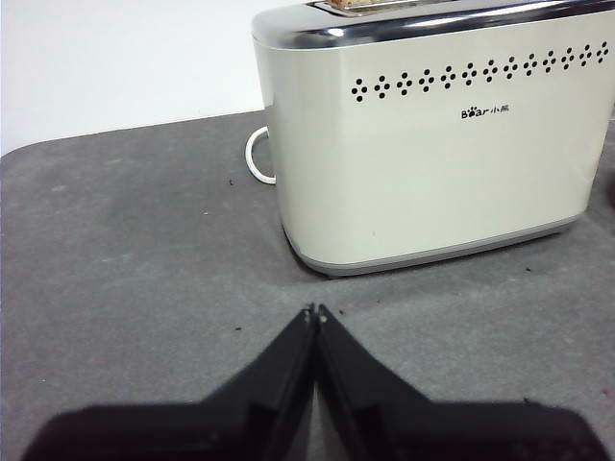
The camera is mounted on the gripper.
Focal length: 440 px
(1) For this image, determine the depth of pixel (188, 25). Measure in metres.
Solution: 0.669 metres
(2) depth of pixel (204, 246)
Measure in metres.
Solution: 0.406 metres
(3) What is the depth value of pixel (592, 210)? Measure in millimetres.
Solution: 396 millimetres
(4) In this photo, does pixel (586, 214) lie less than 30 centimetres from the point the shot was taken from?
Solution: No
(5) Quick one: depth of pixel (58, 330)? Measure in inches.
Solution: 12.9 inches
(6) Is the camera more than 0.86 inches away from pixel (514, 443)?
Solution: Yes
